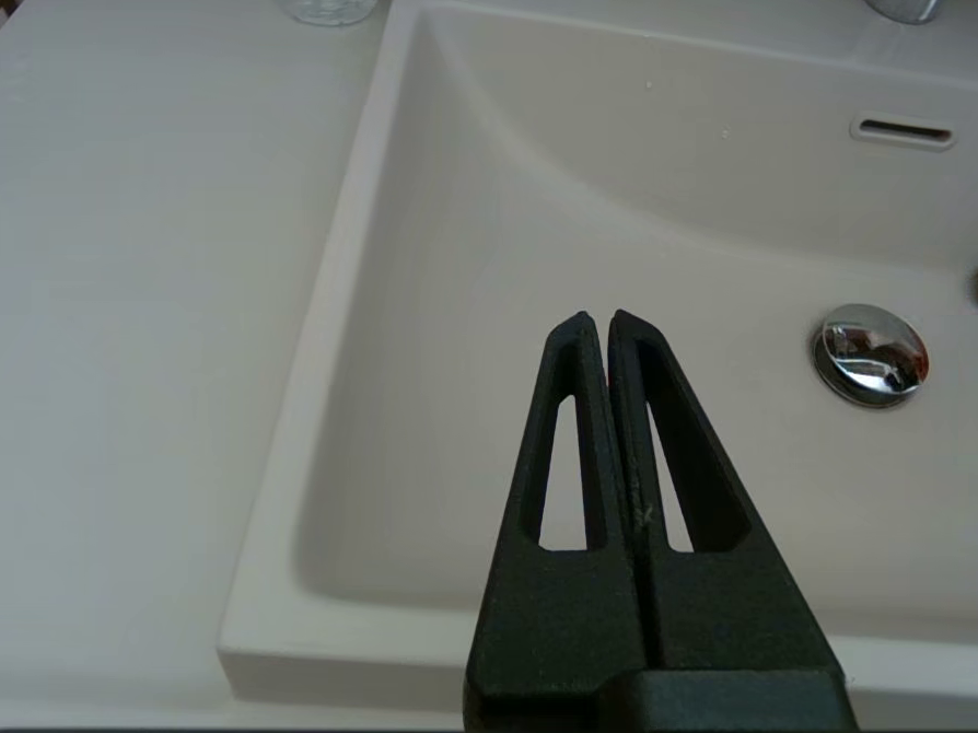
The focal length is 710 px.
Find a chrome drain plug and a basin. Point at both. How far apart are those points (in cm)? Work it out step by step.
Chrome drain plug: pixel (866, 344), depth ~ 44.0 cm
Basin: pixel (672, 143), depth ~ 44.2 cm
Offset in the image plane ~ 17.5 cm
Depth offset = 44.2 - 44.0 = 0.2 cm
Distance = sqrt(offset in the image plane**2 + depth offset**2) = sqrt(17.5**2 + 0.2**2) = 17.5 cm
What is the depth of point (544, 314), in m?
0.419
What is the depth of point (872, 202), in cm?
46.3
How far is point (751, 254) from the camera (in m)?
0.483
